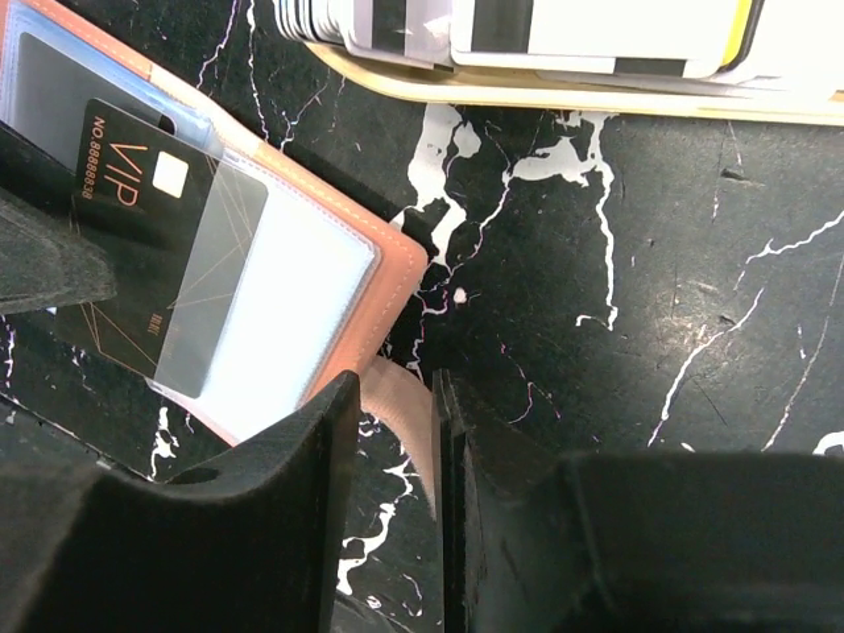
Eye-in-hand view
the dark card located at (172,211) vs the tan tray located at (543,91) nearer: the tan tray
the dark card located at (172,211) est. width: 2 inches
